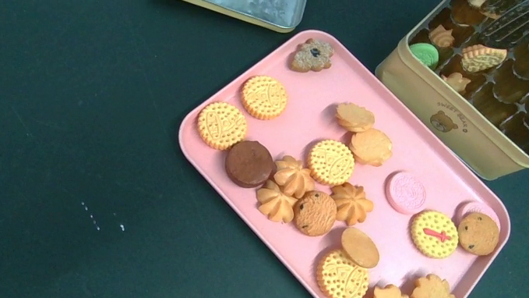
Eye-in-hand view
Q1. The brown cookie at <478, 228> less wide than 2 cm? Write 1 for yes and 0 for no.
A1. 0

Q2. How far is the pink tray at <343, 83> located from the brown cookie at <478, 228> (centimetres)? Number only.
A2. 20.2

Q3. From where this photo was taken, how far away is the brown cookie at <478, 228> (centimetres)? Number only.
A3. 33.5

